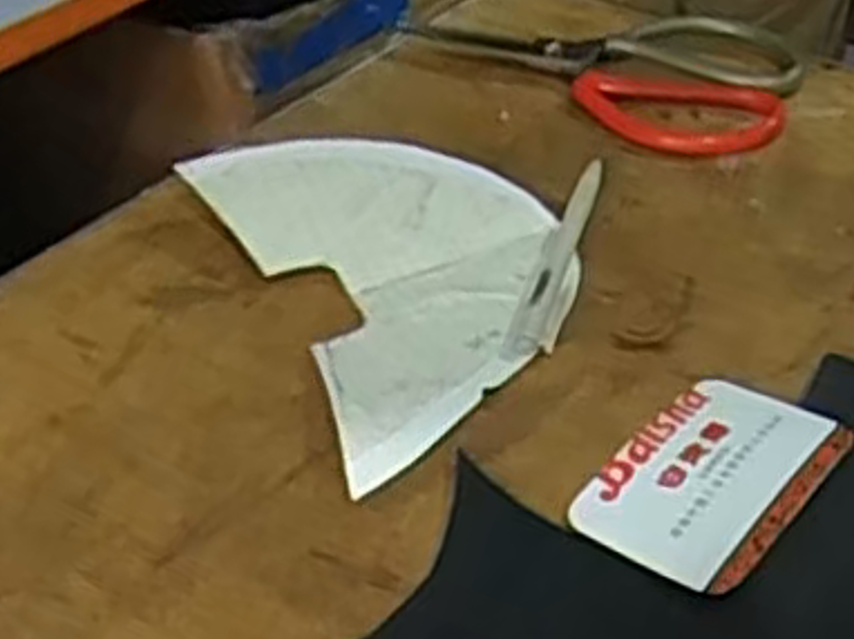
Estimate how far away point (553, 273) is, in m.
0.541
